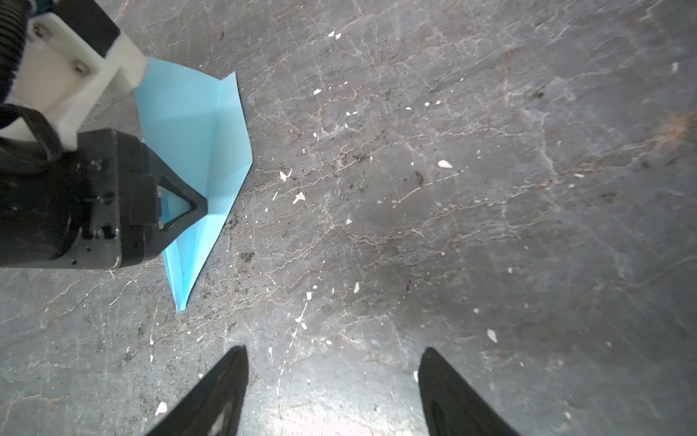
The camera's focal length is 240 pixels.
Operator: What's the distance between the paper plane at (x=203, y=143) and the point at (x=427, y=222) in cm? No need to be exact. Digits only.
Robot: 21
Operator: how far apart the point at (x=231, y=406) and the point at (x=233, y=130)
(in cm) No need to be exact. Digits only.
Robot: 21
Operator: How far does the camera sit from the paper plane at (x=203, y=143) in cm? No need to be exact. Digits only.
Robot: 22
